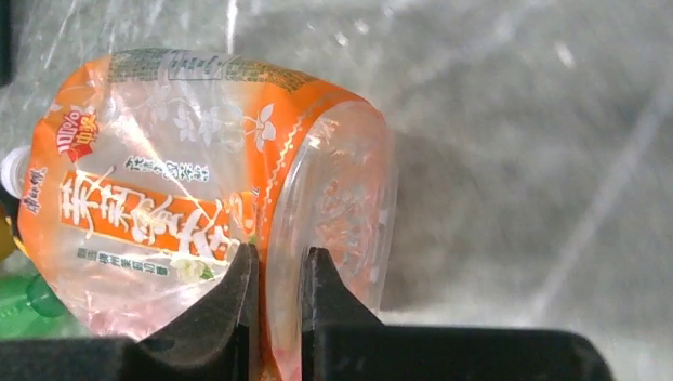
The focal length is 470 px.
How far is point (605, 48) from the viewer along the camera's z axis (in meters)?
0.166

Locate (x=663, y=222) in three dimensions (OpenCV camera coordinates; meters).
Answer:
(0.106, 0.010, 0.157)

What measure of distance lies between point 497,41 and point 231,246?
12.6cm

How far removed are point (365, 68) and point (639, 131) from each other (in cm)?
10.7

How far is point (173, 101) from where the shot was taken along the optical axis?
0.156 m

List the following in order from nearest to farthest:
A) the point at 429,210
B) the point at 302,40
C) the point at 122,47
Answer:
the point at 429,210 < the point at 302,40 < the point at 122,47

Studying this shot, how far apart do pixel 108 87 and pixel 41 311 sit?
206 millimetres

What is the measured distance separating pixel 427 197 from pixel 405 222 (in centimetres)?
1.4

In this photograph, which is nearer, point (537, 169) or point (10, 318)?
point (537, 169)

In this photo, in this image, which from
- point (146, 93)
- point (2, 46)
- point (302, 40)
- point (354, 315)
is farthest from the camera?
point (2, 46)

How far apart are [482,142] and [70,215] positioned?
158 mm

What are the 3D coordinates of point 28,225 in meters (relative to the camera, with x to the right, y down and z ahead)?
(-0.121, 0.014, 0.176)

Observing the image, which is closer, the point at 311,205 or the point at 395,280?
the point at 311,205

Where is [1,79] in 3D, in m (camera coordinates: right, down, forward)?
(-0.272, -0.090, 0.364)

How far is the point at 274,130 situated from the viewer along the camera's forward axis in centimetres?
13.2

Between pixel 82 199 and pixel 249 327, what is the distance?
11.0cm

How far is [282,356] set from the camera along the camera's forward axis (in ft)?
0.421

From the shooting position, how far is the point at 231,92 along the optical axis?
5.65 inches

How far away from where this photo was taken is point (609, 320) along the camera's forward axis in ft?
0.540

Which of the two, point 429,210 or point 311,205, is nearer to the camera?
point 311,205

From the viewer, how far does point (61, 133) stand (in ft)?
0.575

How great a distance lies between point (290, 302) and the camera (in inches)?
5.18

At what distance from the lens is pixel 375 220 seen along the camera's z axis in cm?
17.4
